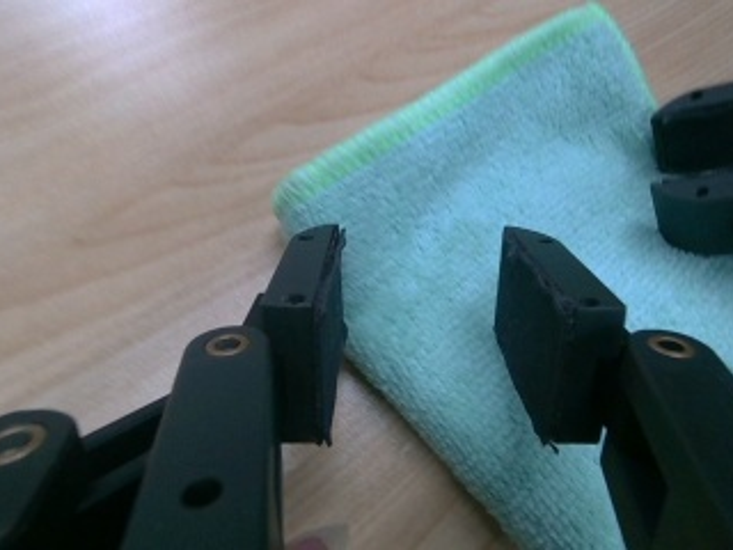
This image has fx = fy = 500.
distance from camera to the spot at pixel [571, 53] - 13.0 cm.
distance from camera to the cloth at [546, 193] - 12.7 cm.
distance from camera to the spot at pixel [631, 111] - 13.5 cm.
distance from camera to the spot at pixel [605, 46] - 13.1 cm.
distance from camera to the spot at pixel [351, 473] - 10.7 cm.
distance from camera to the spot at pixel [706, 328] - 11.5 cm.
